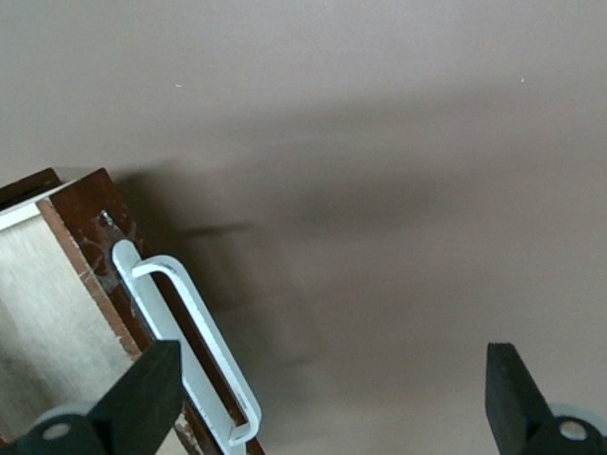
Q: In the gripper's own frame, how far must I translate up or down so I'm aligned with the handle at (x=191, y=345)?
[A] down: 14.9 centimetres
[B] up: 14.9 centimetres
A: [A] down: 14.9 centimetres
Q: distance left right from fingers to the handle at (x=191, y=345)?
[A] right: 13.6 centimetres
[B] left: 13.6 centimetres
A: [B] left: 13.6 centimetres
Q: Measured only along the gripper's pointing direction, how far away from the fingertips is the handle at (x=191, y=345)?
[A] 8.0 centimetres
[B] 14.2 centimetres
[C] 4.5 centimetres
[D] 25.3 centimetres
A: [D] 25.3 centimetres
